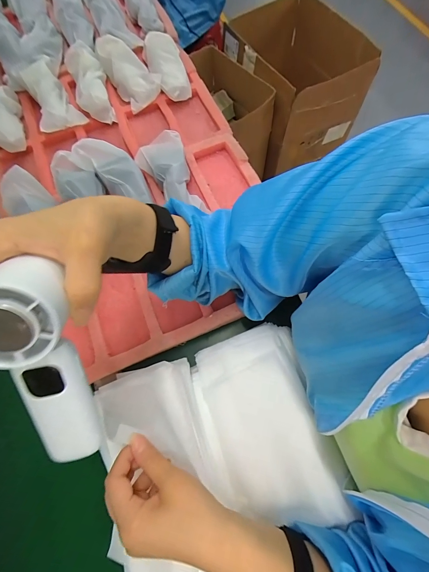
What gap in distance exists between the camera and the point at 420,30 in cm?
176.1

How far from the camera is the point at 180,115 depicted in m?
0.574

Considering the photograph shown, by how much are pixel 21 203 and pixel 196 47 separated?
3.596ft

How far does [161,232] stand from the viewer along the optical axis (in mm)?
270

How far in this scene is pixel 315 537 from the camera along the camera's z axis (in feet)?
0.845

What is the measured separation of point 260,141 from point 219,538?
116.8 cm

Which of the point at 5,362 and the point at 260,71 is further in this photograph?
the point at 260,71

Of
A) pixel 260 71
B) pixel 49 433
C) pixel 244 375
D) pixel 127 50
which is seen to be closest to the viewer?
pixel 49 433

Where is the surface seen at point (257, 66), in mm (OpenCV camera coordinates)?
(147, -756, 948)

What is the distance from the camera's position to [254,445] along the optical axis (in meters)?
0.345

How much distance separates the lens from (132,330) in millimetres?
418

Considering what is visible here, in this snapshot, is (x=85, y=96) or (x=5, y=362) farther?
(x=85, y=96)

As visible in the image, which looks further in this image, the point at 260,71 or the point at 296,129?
the point at 296,129

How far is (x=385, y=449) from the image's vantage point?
237 mm

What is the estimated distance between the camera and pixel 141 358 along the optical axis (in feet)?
1.276

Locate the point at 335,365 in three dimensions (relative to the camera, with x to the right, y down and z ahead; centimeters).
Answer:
(11.3, 7.4, 25.6)

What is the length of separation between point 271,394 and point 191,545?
0.181 meters

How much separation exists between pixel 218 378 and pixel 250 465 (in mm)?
108

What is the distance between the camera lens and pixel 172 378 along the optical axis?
14.44 inches

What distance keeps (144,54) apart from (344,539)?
0.873 m

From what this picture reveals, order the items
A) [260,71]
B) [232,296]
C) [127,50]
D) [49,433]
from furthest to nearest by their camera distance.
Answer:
[260,71]
[127,50]
[232,296]
[49,433]

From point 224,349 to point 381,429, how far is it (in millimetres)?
196

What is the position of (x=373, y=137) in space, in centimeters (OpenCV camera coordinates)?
(12.4, -11.6, 21.3)
